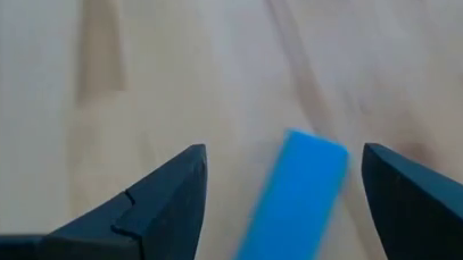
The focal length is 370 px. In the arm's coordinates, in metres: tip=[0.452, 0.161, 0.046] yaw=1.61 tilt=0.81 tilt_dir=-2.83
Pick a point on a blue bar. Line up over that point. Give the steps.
Blue bar: at (292, 203)
Going straight down, the gripper lands at: (305, 180)
Error right in the picture ≈ -0.005 m
Error up in the picture ≈ -0.008 m
Picture right, in the arm's axes = (cos(yaw), sin(yaw)) = (cos(1.61), sin(1.61)) = (-0.039, 0.999)
Picture up, in the arm's axes = (-sin(yaw), cos(yaw)) = (-0.999, -0.039)
Move = error right × picture right + error up × picture up = -0.005 × (-0.039, 0.999) + (-0.008) × (-0.999, -0.039) = (0.008, -0.005) m
New position = tip + move = (0.452, 0.161) + (0.008, -0.005) = (0.460, 0.156) m
Distance to move = √(0.008² + (-0.005)²) = 0.009 m
Lined up before the move (within 0.02 m)? 0.009 < 0.02, so yes
